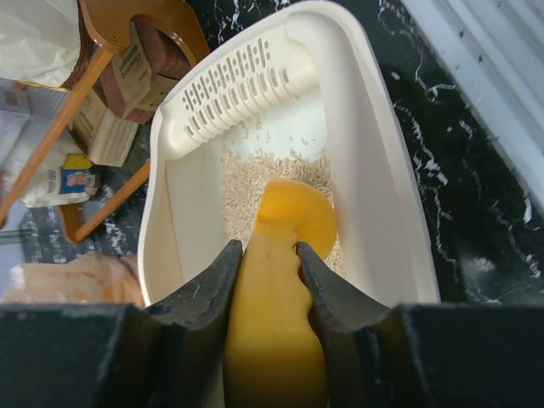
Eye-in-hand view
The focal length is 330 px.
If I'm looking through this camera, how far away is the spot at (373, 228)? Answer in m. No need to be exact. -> roughly 0.22 metres
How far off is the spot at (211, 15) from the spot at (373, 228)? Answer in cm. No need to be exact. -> roughly 42 centimetres
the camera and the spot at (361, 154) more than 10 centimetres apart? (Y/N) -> Y
